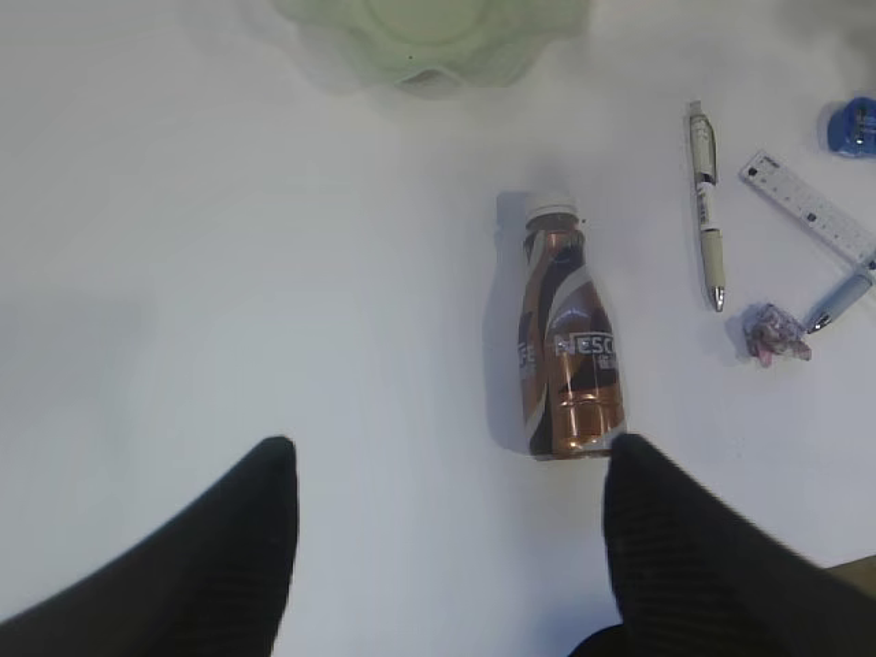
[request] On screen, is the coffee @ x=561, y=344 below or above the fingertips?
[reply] above
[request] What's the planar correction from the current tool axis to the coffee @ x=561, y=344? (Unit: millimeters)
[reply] right by 66 mm, down by 86 mm
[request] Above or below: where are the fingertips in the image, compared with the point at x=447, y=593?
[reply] above
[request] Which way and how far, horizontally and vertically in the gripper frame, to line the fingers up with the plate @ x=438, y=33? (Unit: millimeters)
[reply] left by 6 mm, up by 81 mm
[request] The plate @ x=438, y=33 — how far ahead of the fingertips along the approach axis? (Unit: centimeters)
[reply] 41 cm
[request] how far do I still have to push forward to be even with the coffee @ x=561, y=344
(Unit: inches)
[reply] 10 in
